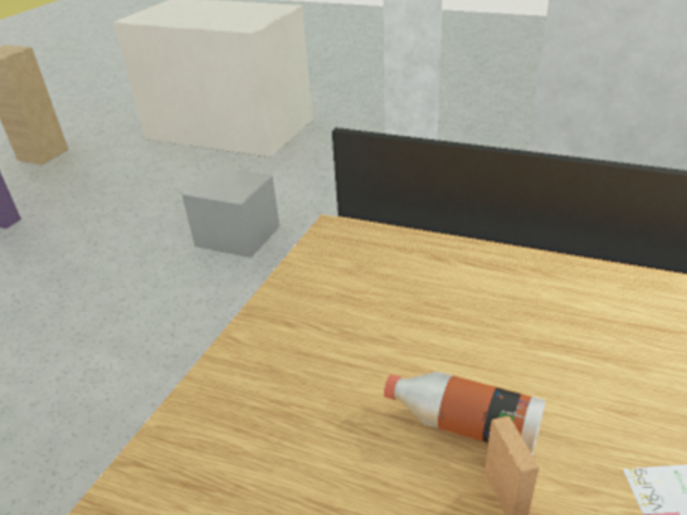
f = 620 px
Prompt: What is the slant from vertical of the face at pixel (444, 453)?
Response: about 90°

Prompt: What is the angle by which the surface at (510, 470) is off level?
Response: about 89°

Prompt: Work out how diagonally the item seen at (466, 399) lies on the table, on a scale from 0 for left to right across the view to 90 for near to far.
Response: about 25°

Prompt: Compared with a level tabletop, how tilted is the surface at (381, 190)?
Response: about 90°

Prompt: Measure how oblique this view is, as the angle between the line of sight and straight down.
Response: about 56°

